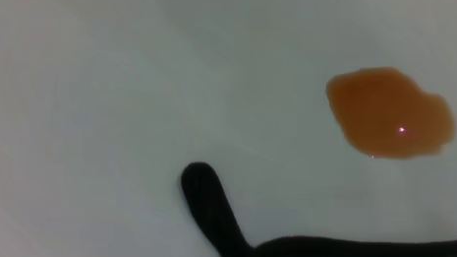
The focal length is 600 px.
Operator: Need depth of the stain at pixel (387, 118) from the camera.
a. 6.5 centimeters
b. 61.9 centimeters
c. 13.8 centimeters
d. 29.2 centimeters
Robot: d
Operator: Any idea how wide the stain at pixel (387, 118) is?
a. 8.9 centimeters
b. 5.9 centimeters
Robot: b
